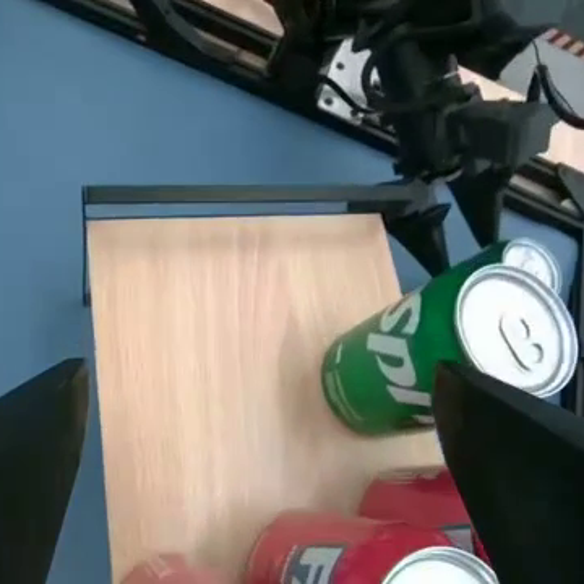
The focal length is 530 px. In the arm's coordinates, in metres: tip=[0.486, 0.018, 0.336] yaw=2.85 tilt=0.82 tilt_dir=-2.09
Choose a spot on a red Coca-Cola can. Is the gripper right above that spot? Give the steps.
Red Coca-Cola can: at (317, 549)
Where the gripper would land: (154, 474)
Offset right in the picture ≈ 0.053 m
Offset up in the picture ≈ -0.033 m
Picture right, in the arm's axes = (cos(yaw), sin(yaw)) = (cos(2.85), sin(2.85)) = (-0.958, 0.287)
Picture up, in the arm's axes = (-sin(yaw), cos(yaw)) = (-0.287, -0.958)
Move = offset right × picture right + offset up × picture up = 0.053 × (-0.958, 0.287) + (-0.033) × (-0.287, -0.958) = (-0.041, 0.047) m
Target = tip + move = (0.486, 0.018) + (-0.041, 0.047) = (0.445, 0.065) m
Distance to move = √((-0.041)² + 0.047²) = 0.062 m
Lined up (within 0.02 m)? 0.062 ≥ 0.02, so no
